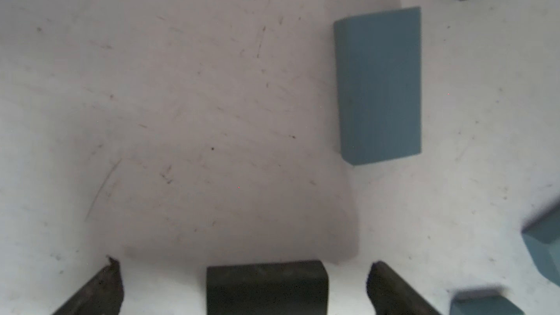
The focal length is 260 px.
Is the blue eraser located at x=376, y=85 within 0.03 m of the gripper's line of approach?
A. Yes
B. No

B.

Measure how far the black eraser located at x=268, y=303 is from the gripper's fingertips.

0.013 m

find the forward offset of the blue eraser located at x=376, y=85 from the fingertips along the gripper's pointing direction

0.017 m

